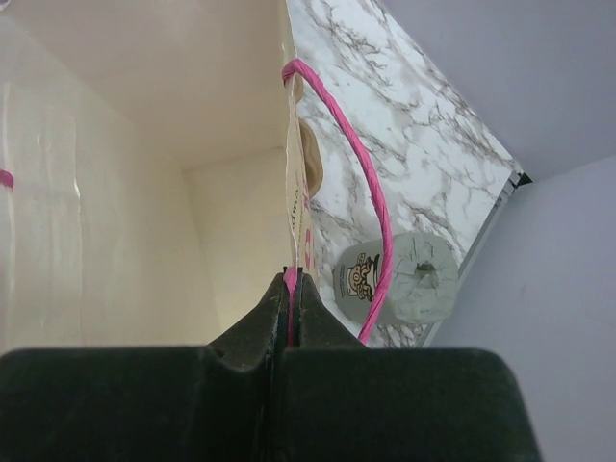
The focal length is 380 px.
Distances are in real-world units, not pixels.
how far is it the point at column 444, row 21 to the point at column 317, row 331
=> About 63.9 centimetres apart.
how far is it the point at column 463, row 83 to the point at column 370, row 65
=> About 17.8 centimetres apart.
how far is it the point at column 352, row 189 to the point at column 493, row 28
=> About 31.8 centimetres apart.
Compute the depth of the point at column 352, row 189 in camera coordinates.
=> Roughly 52.7 centimetres from the viewpoint.
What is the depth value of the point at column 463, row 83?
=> Roughly 63.8 centimetres from the viewpoint.
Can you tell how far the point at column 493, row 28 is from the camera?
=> Maybe 54.7 centimetres.
